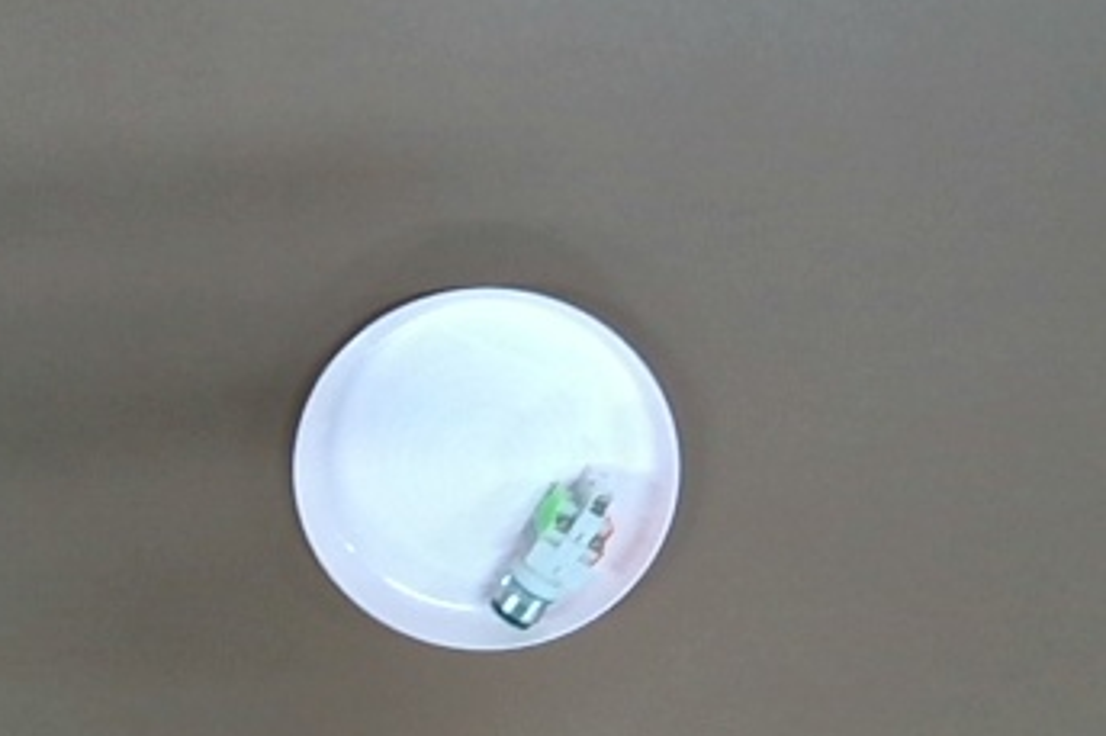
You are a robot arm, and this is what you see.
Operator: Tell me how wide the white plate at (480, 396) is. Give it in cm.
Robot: I'd put it at 18.6 cm.
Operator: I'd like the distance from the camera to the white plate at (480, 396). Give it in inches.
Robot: Roughly 23.6 in.
